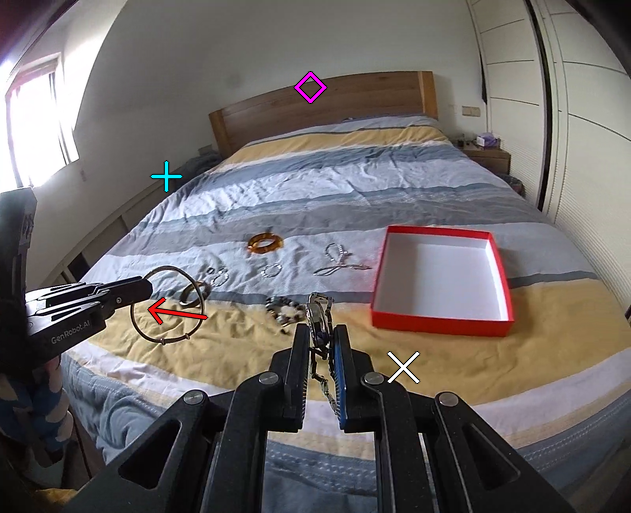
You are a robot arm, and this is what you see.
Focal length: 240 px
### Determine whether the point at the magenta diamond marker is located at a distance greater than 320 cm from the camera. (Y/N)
N.

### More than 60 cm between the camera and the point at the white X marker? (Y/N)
N.

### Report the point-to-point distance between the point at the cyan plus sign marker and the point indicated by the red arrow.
~188.9 cm.

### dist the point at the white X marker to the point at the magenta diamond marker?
~194.5 cm.

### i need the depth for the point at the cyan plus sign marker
~175.8 cm.

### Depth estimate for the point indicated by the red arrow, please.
~45.6 cm.

